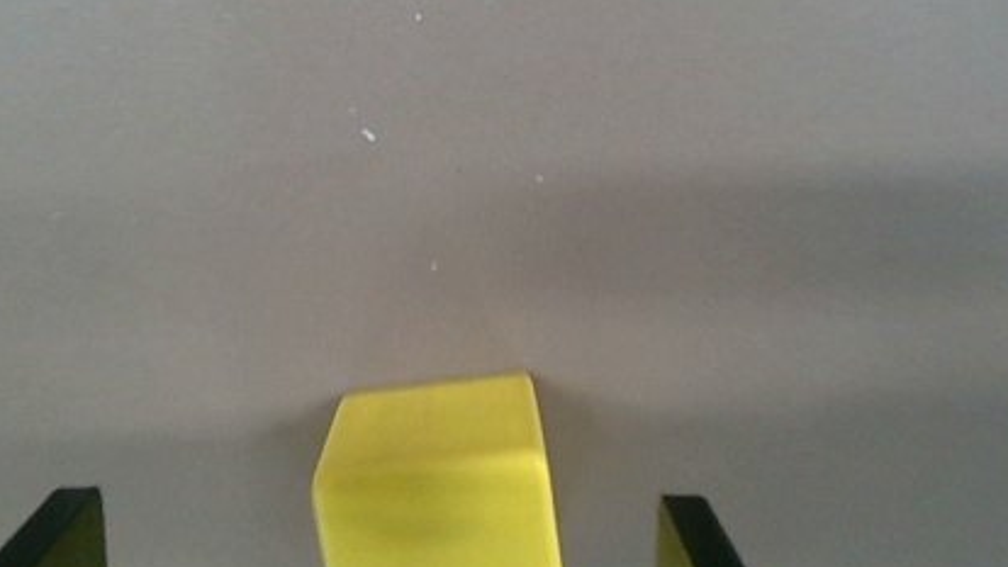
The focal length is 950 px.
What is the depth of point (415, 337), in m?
0.236
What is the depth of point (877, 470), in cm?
23.8
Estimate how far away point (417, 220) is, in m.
0.231
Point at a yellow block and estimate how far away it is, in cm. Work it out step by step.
Location: (432, 490)
Endpoints: (322, 549), (554, 519)
Size in pixels = √((554 − 322)² + (549 − 519)²) = 234 px
Physical size ≈ 4.7 cm
Distance = focal length × physical size ÷ size in pixels = 950 × 4.7 ÷ 234 = 19.1 cm
